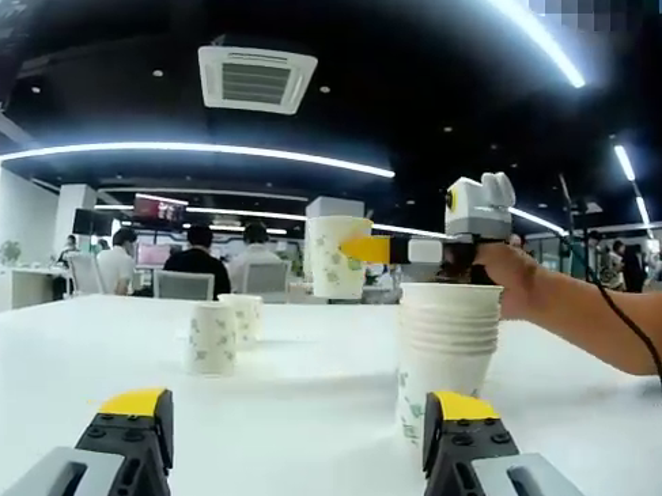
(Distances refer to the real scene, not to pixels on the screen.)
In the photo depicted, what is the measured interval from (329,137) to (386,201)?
2401mm

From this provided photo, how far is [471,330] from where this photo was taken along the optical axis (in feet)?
0.485

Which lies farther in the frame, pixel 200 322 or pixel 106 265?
pixel 106 265

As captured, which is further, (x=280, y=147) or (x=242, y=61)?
(x=280, y=147)

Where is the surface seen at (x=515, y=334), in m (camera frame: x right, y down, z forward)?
(0.440, 0.193, 0.554)

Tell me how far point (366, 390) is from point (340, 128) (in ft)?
11.339

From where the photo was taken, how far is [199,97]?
8.391ft

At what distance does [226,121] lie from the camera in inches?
123.77

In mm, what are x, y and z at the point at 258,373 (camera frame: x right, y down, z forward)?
(-86, 151, 319)

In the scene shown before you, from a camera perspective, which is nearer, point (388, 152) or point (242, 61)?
point (242, 61)

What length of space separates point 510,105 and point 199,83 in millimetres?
3193

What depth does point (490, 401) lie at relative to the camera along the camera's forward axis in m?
0.234

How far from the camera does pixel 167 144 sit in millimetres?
3458

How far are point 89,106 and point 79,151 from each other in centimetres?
175.4

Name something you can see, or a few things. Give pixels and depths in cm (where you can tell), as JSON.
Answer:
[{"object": "cable", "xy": [661, 377]}, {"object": "white table", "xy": [268, 427], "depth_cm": 19.3}]

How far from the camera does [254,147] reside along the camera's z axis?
382.4cm

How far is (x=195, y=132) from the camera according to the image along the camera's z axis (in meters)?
3.329

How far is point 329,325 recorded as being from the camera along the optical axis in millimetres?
680
